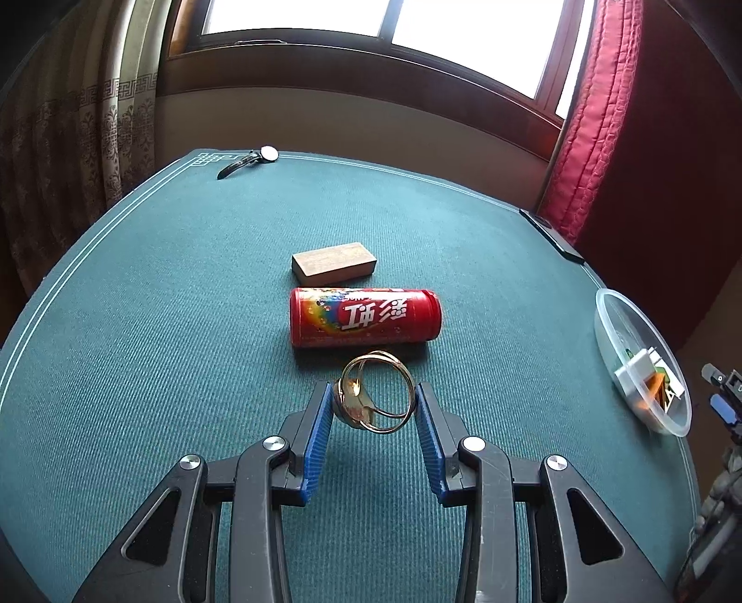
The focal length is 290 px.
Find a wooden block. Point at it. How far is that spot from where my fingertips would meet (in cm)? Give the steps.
Where the fingertips would meet: pixel (371, 389), depth ≈ 13.1 cm
Wooden block: pixel (334, 262), depth ≈ 20.4 cm
Ahead = object depth − fingertip depth = 20.4 − 13.1 = 7.3 cm
Right of the fingertips ≈ -2.7 cm
Down from the fingertips ≈ -7.3 cm
Distance = √(ahead² + right² + down²) = √(7.3² + (-2.7)² + (-7.3)²) = 10.7 cm
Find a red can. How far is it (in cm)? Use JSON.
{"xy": [365, 317], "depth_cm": 15.7}
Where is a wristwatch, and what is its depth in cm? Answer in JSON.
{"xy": [250, 160], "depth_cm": 33.9}
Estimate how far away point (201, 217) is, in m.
0.238
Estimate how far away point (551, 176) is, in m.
0.538
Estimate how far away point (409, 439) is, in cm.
13.9
